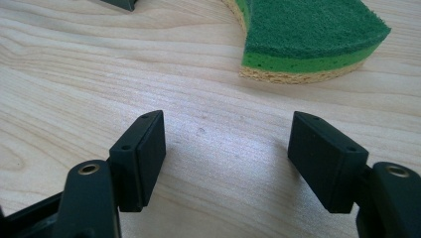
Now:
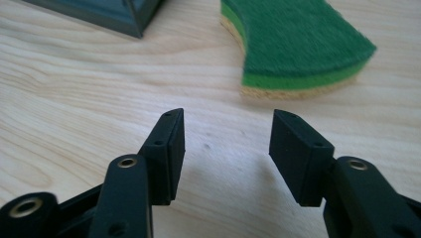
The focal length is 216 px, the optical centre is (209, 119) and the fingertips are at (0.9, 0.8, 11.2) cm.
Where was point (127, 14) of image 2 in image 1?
out of view
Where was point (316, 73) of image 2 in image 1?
[325, 55]
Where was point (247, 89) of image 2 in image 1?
[248, 70]
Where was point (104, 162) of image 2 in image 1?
[86, 144]
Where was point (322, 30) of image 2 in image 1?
[332, 7]
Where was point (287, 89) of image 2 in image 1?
[291, 72]
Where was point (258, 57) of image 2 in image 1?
[263, 33]
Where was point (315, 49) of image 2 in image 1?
[324, 27]
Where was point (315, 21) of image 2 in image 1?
out of view
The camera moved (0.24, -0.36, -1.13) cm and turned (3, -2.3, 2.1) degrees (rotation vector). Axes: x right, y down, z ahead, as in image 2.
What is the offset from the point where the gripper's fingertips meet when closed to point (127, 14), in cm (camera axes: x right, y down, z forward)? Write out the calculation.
Match in image 1: out of view, so can't triangulate
Estimated depth ≈ 17.0 cm
Right of the camera = (x - centre x) · depth / focal length = (127 - 209) · 17.0 / 216 = -6.5 cm
Down from the camera = (y - centre y) · depth / focal length = (14 - 119) · 17.0 / 216 = -8.3 cm
Offset = (right, down, depth) - fingertips = (-6.5, -8.3, 17.0) - (0.9, 0.8, 11.2) = (-7.4, -9.1, 5.8) cm
Between the fingers? no
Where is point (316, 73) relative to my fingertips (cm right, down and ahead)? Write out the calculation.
Match in image 1: (325, 55)
Lens distortion: small
Corrected for the turn = (325, 55) rotated by (-3, 2.3, -2.1) degrees = (332, 61)
Shift in x = 332 - 316 = 16 px
Pixels from centre = 332 - 209 = 123 px
Depth = (focal length · move right - pixels from centre · move ahead) / shift = (216 · 0.24 - 123 · (-1.13)) / 16 = (51.84 - (-138.99)) / 16 = 190.83 / 16 = 11.9 cm
Right of the camera = (x - centre x) · depth / focal length = (316 - 209) · 11.9 / 216 = 5.9 cm
Down from the camera = (y - centre y) · depth / focal length = (73 - 119) · 11.9 / 216 = -2.5 cm
Offset = (right, down, depth) - fingertips = (5.9, -2.5, 11.9) - (0.9, 0.8, 11.2) = (5.0, -3.3, 0.7) cm
Between the fingers? no
